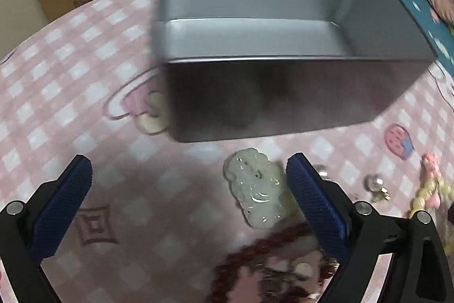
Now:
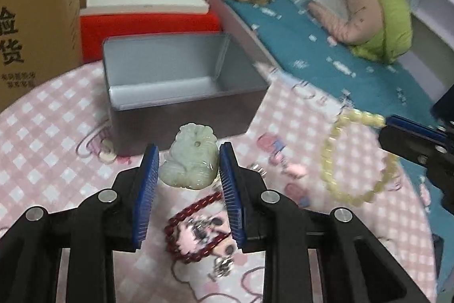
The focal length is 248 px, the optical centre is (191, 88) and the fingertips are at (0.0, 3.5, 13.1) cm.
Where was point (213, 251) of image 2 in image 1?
out of view
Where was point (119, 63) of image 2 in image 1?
out of view
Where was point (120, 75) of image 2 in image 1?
[189, 1]
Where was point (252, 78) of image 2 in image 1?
[407, 37]
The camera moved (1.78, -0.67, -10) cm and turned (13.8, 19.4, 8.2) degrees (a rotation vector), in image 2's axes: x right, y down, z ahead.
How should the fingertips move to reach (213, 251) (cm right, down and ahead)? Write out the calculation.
Match in image 1: out of view, so can't triangulate
Estimated depth: about 16.1 cm
Right of the camera: about 1.7 cm
Down from the camera: about 12.6 cm
From the fingertips = (right, down, depth) - fingertips = (1.7, 12.6, 16.1) - (0.0, 3.5, 13.1) = (1.7, 9.1, 3.0) cm
Between the fingers? no
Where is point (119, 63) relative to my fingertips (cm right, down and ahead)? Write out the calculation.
Match in image 1: out of view, so can't triangulate
Estimated depth: about 25.3 cm
Right of the camera: about -7.5 cm
Down from the camera: about -2.6 cm
From the fingertips = (right, down, depth) - fingertips = (-7.5, -2.6, 25.3) - (0.0, 3.5, 13.1) = (-7.5, -6.1, 12.2) cm
Between the fingers? no
